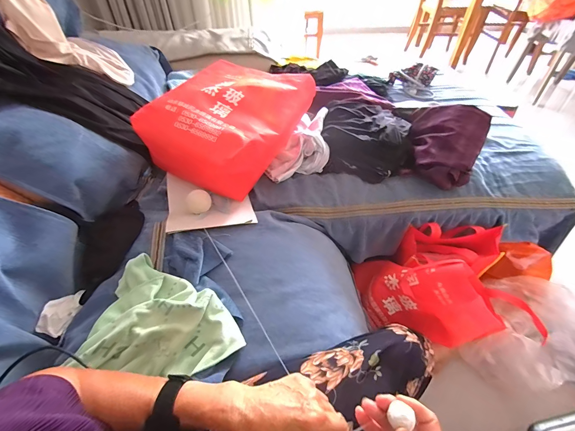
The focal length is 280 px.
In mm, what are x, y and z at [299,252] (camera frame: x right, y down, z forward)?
(27, 80, 617)

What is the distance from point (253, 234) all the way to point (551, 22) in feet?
8.630

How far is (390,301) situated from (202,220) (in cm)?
53.0

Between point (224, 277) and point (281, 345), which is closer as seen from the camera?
point (281, 345)

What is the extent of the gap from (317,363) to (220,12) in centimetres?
176.1

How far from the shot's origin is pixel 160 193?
692 mm

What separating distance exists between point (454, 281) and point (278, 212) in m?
0.414

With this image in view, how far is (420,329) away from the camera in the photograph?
713 millimetres

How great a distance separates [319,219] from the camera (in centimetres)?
72.0

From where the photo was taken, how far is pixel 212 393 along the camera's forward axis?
0.308 m

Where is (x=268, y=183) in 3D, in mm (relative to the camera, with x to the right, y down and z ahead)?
(-51, -85, 758)

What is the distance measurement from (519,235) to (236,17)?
5.380ft

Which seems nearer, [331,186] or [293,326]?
[293,326]

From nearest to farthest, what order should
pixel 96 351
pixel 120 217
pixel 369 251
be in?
1. pixel 96 351
2. pixel 120 217
3. pixel 369 251

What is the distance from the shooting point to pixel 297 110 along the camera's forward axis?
70.7 centimetres

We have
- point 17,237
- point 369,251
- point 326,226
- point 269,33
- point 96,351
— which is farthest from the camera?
point 269,33

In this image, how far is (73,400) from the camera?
0.921ft

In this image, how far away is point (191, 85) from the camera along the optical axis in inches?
28.85

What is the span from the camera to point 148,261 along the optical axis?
21.27 inches

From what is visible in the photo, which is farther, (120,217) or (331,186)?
(331,186)

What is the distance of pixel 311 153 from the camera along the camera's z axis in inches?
29.63

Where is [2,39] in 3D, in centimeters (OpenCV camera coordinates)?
(-68.9, -42.6, 68.7)

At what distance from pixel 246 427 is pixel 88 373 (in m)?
0.185
